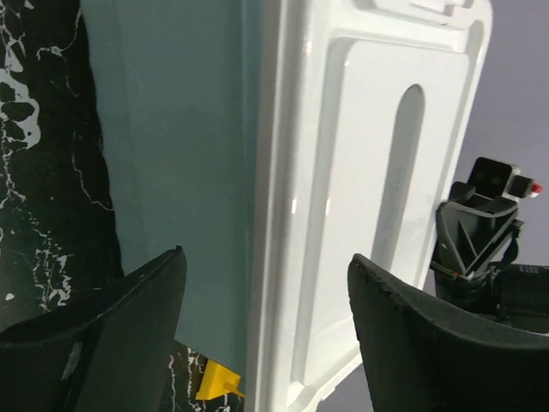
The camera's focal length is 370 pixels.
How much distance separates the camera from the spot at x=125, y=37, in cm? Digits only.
19.6
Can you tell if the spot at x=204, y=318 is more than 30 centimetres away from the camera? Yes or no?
no
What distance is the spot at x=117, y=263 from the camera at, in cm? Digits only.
28.9
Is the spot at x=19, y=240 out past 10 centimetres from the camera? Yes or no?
yes
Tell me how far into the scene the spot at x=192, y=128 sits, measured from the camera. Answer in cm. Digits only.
18.4
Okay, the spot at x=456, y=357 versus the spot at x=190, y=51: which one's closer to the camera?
spot at x=456, y=357
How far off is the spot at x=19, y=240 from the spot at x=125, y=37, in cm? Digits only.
13.5
